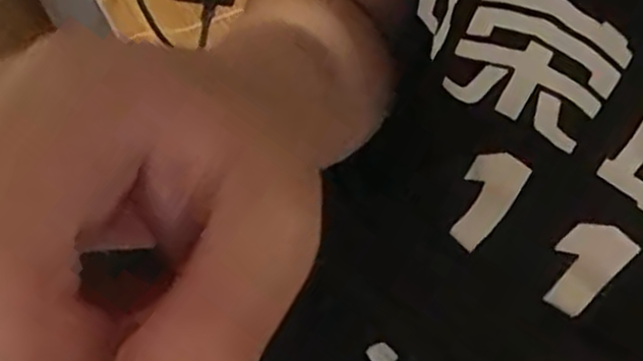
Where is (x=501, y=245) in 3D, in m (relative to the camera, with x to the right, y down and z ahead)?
(0.086, 0.031, 0.355)

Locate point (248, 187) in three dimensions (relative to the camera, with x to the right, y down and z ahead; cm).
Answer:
(-1.5, 0.1, 14.9)

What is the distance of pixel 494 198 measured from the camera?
352mm

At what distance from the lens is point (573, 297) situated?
335mm

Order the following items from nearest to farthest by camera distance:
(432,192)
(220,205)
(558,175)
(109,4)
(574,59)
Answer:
(220,205), (574,59), (558,175), (432,192), (109,4)

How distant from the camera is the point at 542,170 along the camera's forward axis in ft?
1.085

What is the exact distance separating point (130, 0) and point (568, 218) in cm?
54.3

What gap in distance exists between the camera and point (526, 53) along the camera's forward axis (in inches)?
12.05

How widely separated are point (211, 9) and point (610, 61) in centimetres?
53.6

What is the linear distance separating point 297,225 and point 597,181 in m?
0.204

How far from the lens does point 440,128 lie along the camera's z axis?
35.5 cm

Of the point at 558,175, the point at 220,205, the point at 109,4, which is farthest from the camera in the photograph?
the point at 109,4

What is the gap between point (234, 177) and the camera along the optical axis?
0.148m

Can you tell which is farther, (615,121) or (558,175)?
(558,175)

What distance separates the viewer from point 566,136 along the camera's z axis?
316 millimetres

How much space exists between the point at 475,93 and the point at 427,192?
0.219 ft

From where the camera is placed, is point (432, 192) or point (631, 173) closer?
point (631, 173)

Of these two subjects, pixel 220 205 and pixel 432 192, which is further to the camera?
pixel 432 192

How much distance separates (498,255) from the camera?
1.168ft

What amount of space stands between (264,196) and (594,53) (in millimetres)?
187

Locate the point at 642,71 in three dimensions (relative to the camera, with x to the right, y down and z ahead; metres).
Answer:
(0.122, -0.041, 0.275)

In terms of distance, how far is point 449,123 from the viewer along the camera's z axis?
13.68 inches
